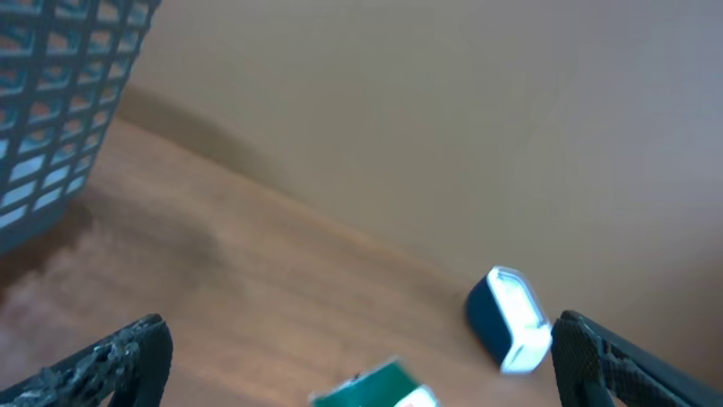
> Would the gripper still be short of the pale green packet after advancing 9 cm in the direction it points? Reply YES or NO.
YES
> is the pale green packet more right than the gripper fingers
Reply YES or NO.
YES
